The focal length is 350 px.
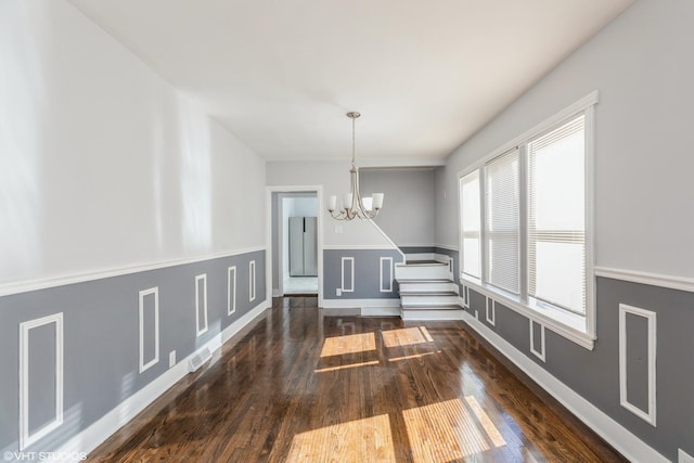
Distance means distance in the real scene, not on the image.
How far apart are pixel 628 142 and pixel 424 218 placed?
485 cm

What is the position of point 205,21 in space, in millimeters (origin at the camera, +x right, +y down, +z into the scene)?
(-833, -1239, 2051)

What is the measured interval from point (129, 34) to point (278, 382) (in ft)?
9.01

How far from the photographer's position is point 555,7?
1938 millimetres

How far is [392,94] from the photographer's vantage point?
315cm

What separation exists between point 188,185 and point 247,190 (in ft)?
5.96

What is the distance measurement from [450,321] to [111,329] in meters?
4.15

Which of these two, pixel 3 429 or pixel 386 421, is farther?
pixel 386 421

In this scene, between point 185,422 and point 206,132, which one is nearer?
point 185,422

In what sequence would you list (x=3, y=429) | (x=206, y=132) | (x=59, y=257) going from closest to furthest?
1. (x=3, y=429)
2. (x=59, y=257)
3. (x=206, y=132)

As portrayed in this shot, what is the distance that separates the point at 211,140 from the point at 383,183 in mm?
3780

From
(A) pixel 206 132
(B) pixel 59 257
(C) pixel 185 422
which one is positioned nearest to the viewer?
(B) pixel 59 257

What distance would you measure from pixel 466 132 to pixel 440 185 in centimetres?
192

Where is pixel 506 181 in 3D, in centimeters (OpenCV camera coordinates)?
(166, -52, 361)

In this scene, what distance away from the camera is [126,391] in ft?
7.66

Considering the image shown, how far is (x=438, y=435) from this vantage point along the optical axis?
217cm

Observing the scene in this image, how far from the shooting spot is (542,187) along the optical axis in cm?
291

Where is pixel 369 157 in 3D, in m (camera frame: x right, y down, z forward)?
(0.37, -1.22, 5.78)

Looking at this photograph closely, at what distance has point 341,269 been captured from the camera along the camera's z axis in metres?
5.91

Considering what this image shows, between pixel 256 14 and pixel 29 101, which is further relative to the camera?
pixel 256 14

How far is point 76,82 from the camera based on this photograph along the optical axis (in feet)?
6.41

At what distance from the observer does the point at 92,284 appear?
6.69 feet

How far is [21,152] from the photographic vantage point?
1.63 metres
